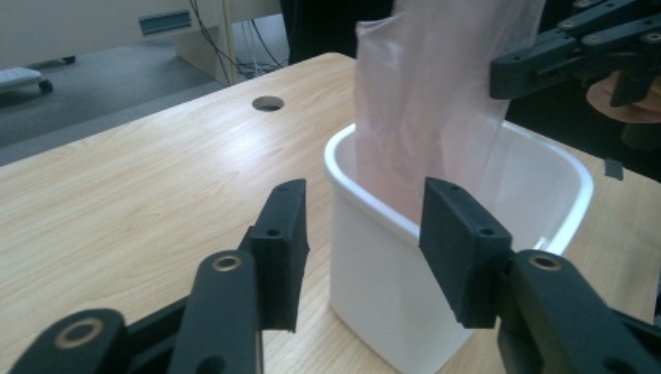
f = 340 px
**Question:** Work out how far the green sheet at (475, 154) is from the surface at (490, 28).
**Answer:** I can't spot any green sheet.

**Question:** Locate the bag with one point.
**Answer:** (435, 100)

